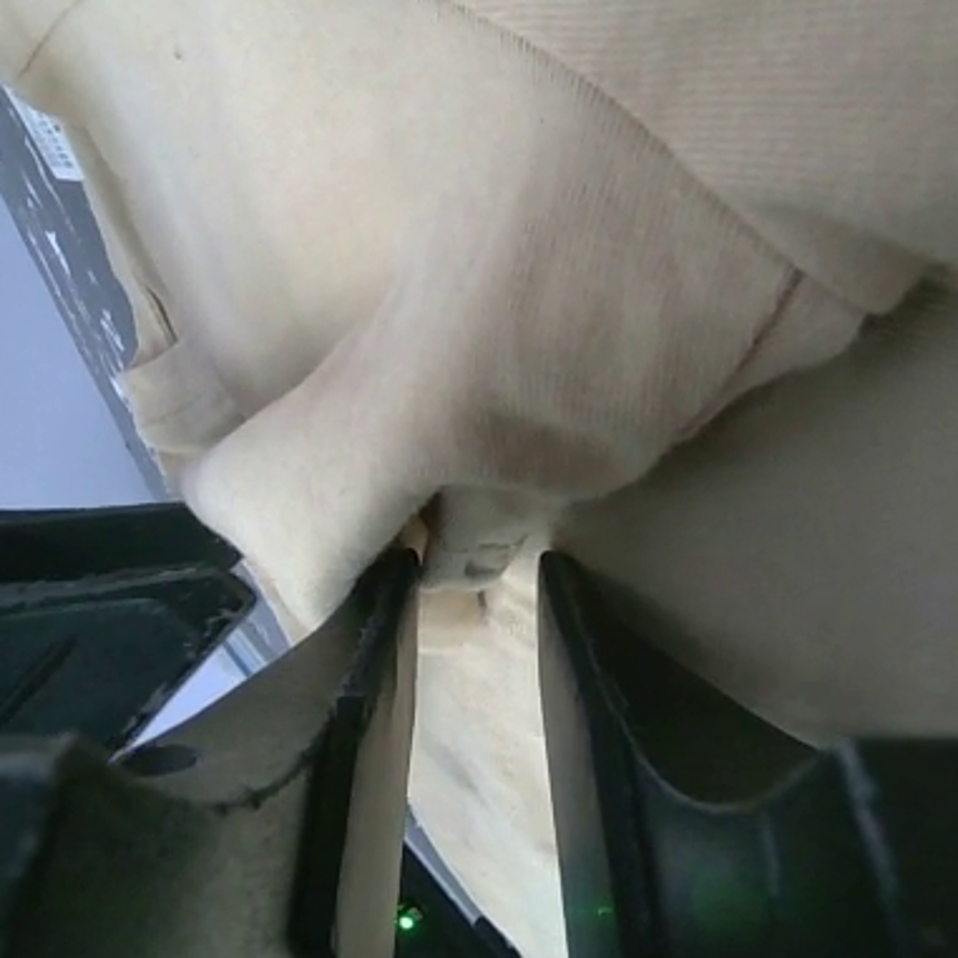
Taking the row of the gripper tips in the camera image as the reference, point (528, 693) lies below it.
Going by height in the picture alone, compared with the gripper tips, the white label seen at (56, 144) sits higher.
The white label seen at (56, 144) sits 0.173m from the gripper's fingertips.
